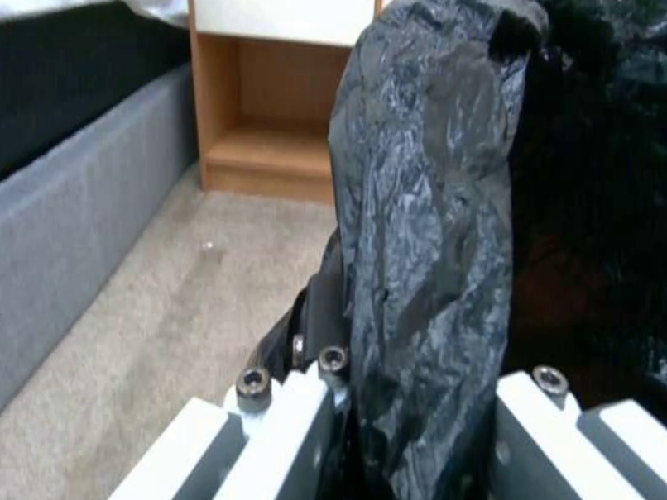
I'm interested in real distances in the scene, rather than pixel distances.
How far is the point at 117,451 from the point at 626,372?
1.663ft

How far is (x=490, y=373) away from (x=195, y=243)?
31.24 inches

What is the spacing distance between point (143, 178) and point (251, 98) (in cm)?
46.2

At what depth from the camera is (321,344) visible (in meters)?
0.107

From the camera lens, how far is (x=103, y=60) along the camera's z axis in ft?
2.358

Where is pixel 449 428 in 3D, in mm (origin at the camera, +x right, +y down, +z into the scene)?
(23, 27, 80)

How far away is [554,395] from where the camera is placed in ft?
0.293

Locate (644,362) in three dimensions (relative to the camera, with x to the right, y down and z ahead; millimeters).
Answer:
(153, 42, 196)

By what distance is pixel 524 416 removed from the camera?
79mm

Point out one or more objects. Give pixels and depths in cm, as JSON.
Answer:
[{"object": "black bag", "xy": [426, 218], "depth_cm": 9.0}]

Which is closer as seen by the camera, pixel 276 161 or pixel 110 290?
pixel 110 290

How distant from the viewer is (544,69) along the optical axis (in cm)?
14.3

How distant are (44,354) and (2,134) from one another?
8.96 inches

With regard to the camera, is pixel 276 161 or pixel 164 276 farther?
pixel 276 161

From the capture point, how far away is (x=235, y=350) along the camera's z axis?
0.610m

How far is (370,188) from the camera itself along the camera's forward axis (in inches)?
3.87

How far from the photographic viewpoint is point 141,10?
0.795 meters

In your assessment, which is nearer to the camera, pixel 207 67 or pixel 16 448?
pixel 16 448
